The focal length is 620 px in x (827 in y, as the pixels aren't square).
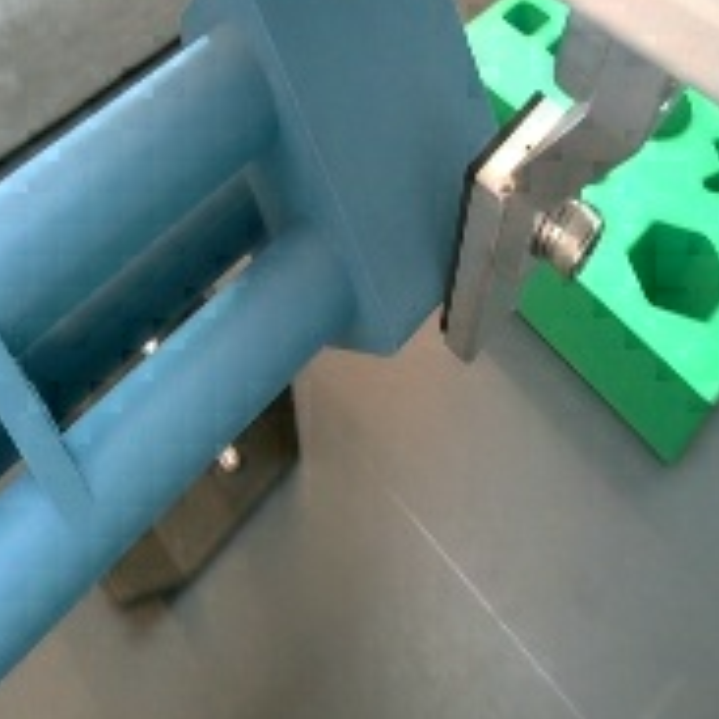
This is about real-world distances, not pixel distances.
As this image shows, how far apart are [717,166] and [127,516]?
1.202ft

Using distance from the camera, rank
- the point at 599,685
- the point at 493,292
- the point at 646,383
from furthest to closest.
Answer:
the point at 646,383 → the point at 599,685 → the point at 493,292

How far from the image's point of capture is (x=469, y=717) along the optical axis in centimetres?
28.3

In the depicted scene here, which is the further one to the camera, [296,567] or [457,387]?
[457,387]

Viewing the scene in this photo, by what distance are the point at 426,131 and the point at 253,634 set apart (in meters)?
0.222

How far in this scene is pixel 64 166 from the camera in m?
0.106

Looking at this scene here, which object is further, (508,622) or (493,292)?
(508,622)

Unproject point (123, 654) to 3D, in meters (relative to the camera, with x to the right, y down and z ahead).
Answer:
(-0.113, 0.106, 0.293)

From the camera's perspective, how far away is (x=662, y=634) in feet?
0.981

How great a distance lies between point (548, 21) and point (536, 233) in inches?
14.09

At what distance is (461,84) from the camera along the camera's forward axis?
5.59 inches

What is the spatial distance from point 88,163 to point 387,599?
0.237 m

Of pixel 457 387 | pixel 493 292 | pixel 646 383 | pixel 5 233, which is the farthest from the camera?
pixel 457 387

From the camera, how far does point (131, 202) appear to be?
111 millimetres

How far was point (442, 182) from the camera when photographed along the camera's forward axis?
14.0 cm

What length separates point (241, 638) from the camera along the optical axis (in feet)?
0.974

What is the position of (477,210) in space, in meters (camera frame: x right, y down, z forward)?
(0.023, -0.022, 0.118)

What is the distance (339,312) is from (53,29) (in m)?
0.419

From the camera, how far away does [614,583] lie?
0.309 metres

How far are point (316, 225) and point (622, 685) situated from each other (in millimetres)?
241

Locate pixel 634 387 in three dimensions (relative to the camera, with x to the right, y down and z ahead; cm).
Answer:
(14.4, 1.0, 32.8)

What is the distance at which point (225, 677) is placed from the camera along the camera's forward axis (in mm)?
290

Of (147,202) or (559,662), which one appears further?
(559,662)
